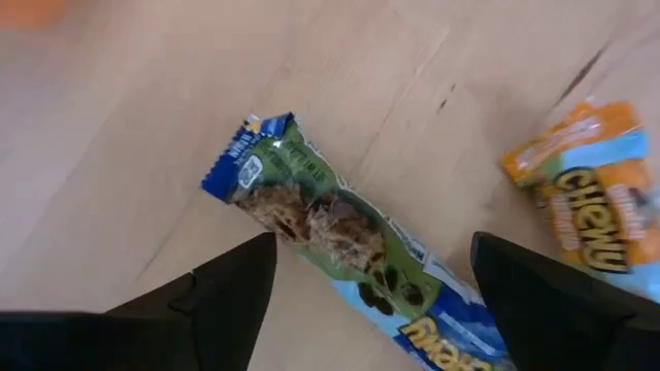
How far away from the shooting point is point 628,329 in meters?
0.052

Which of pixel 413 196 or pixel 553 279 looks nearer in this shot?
pixel 553 279

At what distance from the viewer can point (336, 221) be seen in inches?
3.97

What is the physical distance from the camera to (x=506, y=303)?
8.1 cm

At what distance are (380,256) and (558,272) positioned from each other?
45mm

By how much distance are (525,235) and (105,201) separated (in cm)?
16.0

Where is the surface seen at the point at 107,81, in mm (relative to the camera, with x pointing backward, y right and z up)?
(-131, -89, 42)

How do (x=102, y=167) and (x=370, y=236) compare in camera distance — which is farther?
(x=102, y=167)

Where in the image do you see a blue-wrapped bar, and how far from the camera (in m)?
(340, 232), 0.101 m

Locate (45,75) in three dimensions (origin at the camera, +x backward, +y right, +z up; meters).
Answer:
(-0.132, -0.114, 0.045)

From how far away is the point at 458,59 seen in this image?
126 millimetres

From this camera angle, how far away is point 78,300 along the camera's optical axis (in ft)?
0.417

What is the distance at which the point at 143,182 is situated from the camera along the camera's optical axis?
12.8cm

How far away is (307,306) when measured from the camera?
0.125 m

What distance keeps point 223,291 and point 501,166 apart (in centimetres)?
10.5

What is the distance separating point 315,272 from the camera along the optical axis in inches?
4.91

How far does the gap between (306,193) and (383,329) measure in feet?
0.163
